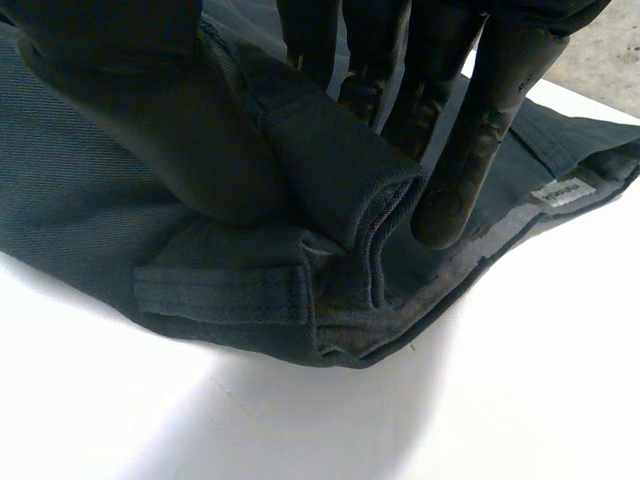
(1) need distance the point at [599, 90] to the point at [612, 85]
Report lengths in centimetres.
Solution: 1.6
(2) What is the distance between the camera and the point at [612, 85]? Report lengths in centimetres.
Solution: 57.5
(3) Report the depth value at the point at [616, 43]. Report lengths in centimetres.
Solution: 55.6
(4) How far does the point at [599, 90] lie from the point of view of this shot? Report lengths in centimetres.
Solution: 58.7
